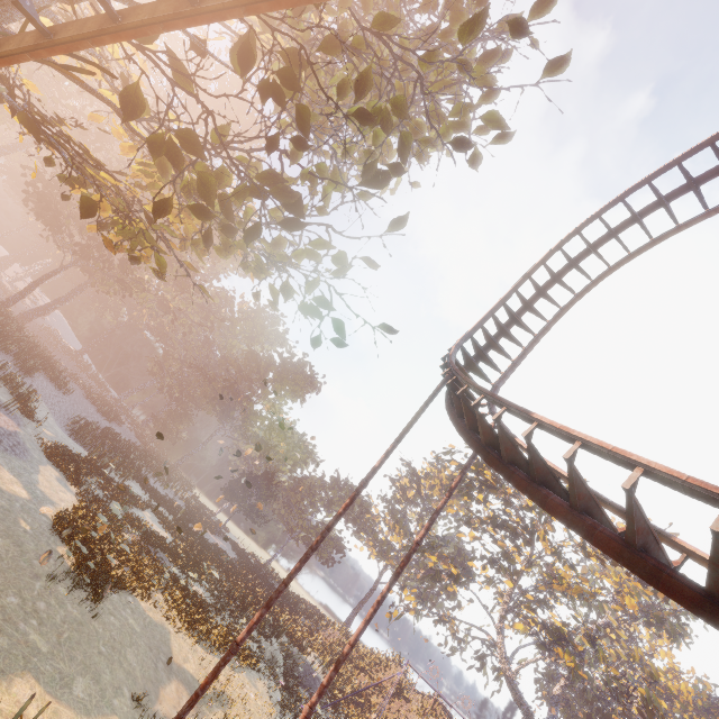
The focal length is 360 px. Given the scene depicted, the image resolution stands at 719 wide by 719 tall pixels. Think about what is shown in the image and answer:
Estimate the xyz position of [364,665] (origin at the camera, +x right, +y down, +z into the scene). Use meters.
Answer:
(0.51, 31.00, 36.41)

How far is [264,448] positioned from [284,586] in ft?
163

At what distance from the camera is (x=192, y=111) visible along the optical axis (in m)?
47.8

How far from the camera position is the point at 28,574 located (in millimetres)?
10867

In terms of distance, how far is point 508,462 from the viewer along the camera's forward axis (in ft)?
24.7

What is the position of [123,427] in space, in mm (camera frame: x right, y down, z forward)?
(-35357, 10162, 53750)

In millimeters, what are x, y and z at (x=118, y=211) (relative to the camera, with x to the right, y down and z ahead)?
(-6473, -3968, 9656)

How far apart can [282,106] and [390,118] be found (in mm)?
1456

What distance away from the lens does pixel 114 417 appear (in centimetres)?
4928

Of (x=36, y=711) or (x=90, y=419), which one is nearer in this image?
(x=36, y=711)

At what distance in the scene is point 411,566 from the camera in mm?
52312

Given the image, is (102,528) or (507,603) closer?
(102,528)

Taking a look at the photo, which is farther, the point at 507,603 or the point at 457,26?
the point at 507,603

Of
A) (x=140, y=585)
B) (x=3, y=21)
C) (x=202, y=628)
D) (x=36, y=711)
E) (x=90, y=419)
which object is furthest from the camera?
(x=90, y=419)

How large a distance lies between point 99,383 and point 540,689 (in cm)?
9155

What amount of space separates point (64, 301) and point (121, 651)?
5299cm

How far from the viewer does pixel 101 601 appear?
42.2 feet

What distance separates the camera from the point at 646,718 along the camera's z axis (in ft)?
112

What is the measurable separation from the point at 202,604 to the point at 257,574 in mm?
22448

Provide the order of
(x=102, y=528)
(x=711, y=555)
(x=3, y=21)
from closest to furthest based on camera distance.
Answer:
(x=711, y=555) < (x=3, y=21) < (x=102, y=528)

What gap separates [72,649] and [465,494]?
29.4 m

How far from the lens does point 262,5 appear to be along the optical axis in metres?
3.64

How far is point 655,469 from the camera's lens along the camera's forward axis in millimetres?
4672
